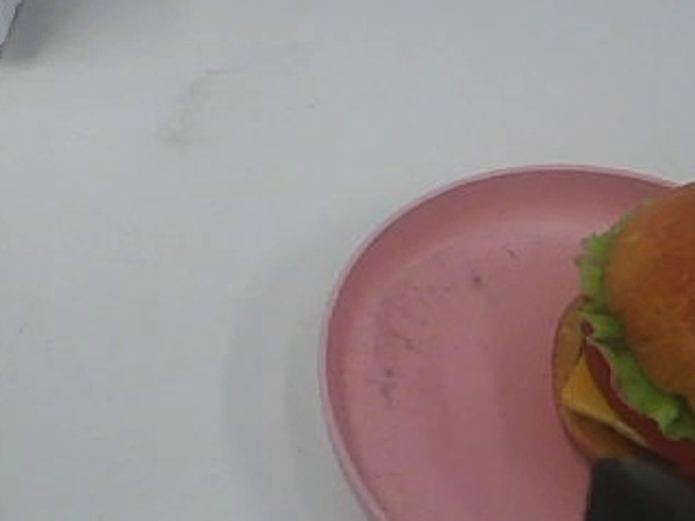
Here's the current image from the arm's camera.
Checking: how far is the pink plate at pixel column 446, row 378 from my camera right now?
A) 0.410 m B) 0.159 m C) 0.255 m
A) 0.410 m
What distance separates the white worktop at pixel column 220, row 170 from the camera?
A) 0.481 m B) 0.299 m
A) 0.481 m
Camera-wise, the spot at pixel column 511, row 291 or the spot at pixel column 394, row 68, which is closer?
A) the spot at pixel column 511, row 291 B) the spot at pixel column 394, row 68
A) the spot at pixel column 511, row 291
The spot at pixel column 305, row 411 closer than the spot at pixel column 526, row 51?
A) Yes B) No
A) Yes
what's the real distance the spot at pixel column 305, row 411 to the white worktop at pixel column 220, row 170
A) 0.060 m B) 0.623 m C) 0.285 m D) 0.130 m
D) 0.130 m
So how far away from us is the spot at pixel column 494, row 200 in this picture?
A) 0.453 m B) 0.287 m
A) 0.453 m
